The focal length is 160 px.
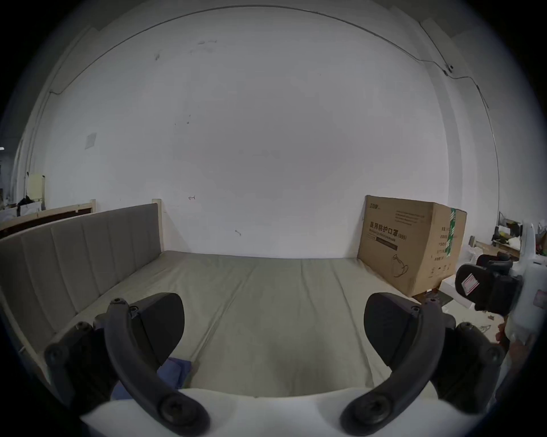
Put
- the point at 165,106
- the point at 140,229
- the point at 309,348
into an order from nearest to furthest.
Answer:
the point at 309,348 < the point at 140,229 < the point at 165,106

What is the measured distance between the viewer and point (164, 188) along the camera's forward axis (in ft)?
3.287

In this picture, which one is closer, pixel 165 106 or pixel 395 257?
pixel 395 257

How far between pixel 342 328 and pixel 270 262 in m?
0.641

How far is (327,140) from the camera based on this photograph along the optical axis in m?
1.021

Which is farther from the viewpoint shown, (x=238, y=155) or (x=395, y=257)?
(x=238, y=155)

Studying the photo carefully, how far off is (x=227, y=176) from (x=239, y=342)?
3.074ft

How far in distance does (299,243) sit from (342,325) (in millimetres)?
694

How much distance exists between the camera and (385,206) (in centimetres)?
90.5

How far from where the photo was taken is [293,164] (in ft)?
3.416

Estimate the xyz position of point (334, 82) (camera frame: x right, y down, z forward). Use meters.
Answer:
(0.477, -1.089, 0.921)

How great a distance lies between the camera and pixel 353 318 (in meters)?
0.511

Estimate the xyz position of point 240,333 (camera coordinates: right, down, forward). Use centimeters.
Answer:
(-10.9, 37.4, 43.8)

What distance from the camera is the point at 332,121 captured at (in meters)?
0.993

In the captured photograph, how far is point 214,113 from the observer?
94.1 centimetres

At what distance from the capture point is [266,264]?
1.003m

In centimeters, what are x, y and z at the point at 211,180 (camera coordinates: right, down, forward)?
(-42.0, -26.4, 102.3)

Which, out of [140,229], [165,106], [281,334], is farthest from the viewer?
[165,106]

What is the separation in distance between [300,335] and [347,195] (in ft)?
3.196

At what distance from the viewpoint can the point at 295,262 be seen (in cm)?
105.0

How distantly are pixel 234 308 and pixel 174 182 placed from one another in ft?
3.069

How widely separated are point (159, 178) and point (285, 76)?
3.965ft
